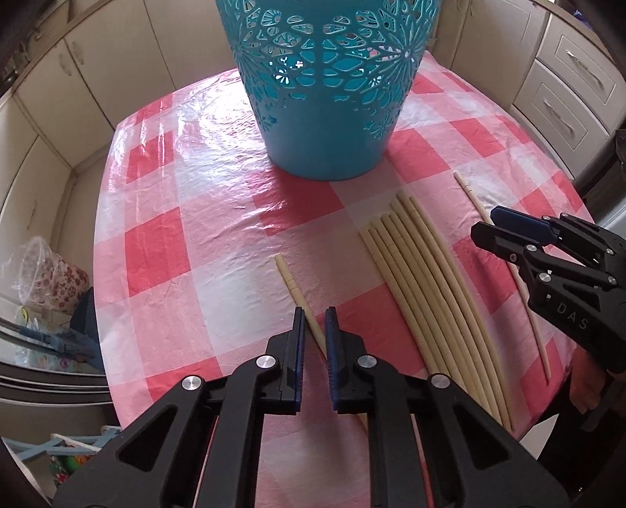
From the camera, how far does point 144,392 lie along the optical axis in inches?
4.17

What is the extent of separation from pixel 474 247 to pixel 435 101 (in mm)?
198

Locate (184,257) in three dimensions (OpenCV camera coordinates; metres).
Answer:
(-0.085, 0.003, 0.146)

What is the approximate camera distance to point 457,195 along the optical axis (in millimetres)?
165

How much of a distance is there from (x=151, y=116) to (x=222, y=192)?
0.191 m

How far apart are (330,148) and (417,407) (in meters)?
0.140

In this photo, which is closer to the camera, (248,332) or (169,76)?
(248,332)

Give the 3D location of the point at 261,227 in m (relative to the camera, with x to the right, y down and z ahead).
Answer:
(-0.032, -0.017, 0.155)

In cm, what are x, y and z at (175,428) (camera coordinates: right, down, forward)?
(-3.6, 4.6, 4.3)

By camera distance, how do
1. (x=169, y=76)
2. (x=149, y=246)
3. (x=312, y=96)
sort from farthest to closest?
(x=169, y=76)
(x=149, y=246)
(x=312, y=96)

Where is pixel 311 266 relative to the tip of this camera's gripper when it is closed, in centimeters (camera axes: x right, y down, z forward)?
(0.0, -2.7, 1.3)

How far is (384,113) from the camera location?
118 mm

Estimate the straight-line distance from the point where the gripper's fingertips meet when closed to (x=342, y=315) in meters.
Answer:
0.018

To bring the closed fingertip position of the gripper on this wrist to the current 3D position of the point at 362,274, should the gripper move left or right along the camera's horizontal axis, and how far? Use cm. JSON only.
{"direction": "right", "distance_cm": 3.1}

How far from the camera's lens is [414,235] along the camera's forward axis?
0.494ft

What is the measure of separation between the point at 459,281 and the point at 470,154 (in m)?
0.139

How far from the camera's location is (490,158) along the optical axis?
0.184 m

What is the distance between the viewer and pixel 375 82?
0.093 meters

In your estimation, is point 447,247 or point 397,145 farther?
point 397,145

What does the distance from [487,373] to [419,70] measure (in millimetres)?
380

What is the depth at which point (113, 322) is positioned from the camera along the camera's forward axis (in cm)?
12.3

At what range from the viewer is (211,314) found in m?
0.131

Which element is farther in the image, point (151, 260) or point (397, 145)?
point (397, 145)

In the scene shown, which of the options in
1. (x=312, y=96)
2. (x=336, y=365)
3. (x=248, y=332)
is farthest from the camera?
(x=248, y=332)

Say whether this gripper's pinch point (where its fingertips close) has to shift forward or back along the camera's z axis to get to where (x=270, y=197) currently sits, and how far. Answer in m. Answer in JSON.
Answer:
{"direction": "forward", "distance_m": 0.034}

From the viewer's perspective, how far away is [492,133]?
20.1 centimetres

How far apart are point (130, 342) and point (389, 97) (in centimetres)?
22.0
